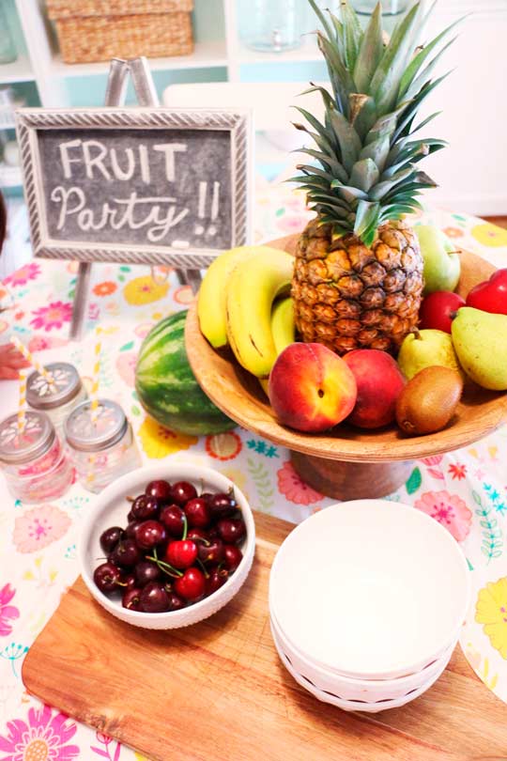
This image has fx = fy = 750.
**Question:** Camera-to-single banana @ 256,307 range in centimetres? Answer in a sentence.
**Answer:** Its depth is about 72.0cm.

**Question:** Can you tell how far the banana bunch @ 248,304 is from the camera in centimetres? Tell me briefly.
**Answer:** Depth: 71.3cm.

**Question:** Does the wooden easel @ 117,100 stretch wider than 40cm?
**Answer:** no

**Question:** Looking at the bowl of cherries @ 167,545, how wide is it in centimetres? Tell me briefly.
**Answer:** Best guess: 15.5cm.

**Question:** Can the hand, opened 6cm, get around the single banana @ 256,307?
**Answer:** yes

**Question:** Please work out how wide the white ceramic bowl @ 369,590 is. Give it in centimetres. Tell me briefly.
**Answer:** 14.6cm, roughly.

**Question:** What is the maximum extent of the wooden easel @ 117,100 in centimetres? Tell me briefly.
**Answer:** Best guess, 34.4cm.

